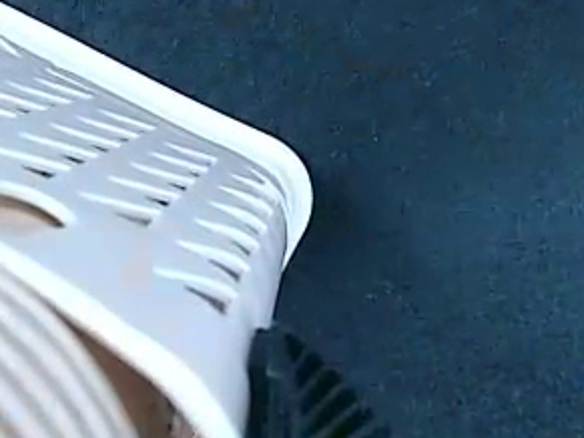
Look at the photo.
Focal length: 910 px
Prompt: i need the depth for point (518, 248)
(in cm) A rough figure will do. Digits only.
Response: 24

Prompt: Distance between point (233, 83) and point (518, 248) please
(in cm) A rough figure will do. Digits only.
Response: 9

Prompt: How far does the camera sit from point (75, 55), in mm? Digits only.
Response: 238

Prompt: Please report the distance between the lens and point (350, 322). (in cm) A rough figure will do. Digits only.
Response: 25

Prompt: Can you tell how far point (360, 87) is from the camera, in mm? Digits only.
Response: 233

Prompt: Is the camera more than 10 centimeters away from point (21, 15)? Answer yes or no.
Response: yes

